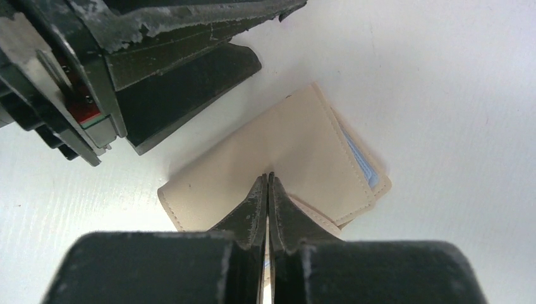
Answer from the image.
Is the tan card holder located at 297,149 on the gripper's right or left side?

right

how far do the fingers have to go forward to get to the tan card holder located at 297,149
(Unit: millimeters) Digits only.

15

